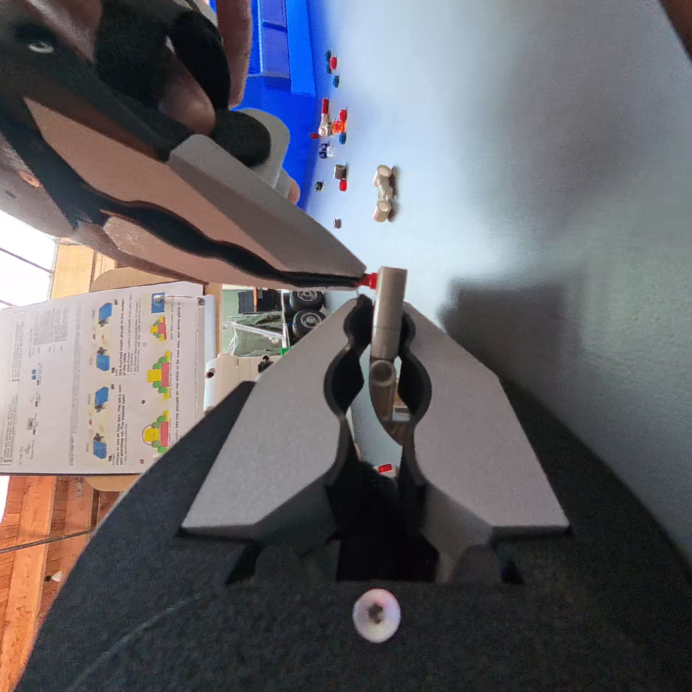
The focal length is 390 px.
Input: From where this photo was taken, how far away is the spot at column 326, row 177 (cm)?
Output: 33.4 centimeters
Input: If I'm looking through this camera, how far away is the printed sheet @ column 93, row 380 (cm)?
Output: 64.4 centimeters
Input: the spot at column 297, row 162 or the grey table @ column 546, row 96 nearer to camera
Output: the grey table @ column 546, row 96
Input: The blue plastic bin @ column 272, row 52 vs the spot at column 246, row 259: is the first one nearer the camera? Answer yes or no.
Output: no
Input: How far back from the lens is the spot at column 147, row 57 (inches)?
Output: 4.7 inches
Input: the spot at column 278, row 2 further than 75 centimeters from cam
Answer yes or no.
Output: no
